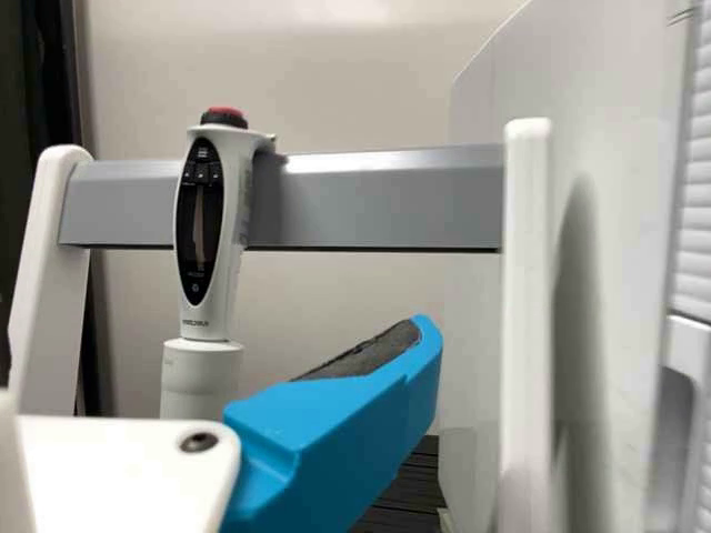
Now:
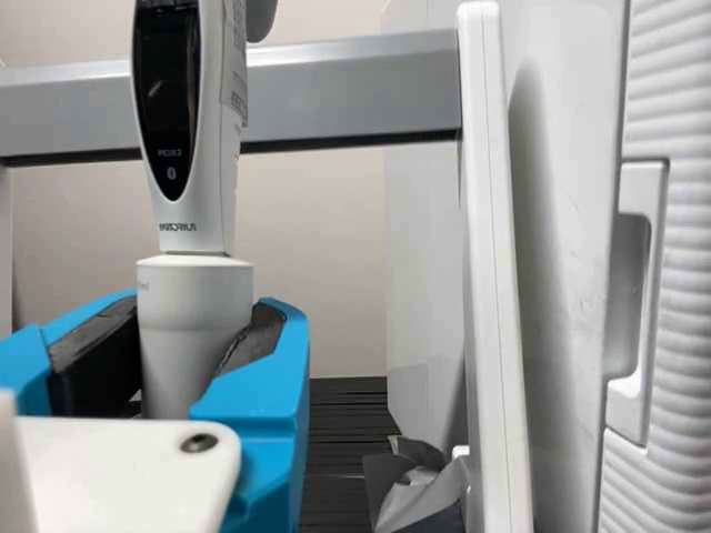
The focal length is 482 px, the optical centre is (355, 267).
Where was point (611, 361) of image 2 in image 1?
[656, 518]
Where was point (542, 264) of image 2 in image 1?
[589, 392]
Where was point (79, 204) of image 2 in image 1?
hidden
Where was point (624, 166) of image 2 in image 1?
[673, 317]
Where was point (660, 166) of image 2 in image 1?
[707, 329]
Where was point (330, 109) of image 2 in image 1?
[372, 219]
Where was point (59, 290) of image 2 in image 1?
[143, 316]
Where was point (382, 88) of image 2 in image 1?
[425, 202]
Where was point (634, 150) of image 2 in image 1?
[683, 304]
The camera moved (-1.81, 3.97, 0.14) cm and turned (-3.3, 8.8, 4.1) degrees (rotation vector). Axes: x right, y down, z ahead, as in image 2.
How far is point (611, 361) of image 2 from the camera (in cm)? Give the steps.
Same point in image 1: (656, 518)
Lens distortion: small
Without the rotation = (656, 518) rotated by (3.3, -8.8, -4.1) degrees = (570, 449)
Shift in y = 449 - 361 = 88 px
Pixels from centre = 449 - 267 = 182 px
Depth = (focal length * move down - pixels from centre * move ahead) / shift = (482 * 3.97 - 182 * 0.14) / 88 = (1913.54 - 25.48) / 88 = 1888.06 / 88 = 21.5 cm
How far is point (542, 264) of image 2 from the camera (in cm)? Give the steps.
Same point in image 1: (589, 392)
Lens distortion: small
Without the rotation = (589, 392) rotated by (3.3, -8.8, -4.1) degrees = (508, 343)
Shift in y = 343 - 264 = 79 px
Pixels from centre = 343 - 267 = 76 px
Depth = (focal length * move down - pixels from centre * move ahead) / shift = (482 * 3.97 - 76 * 0.14) / 79 = (1913.54 - 10.64) / 79 = 1902.9 / 79 = 24.1 cm
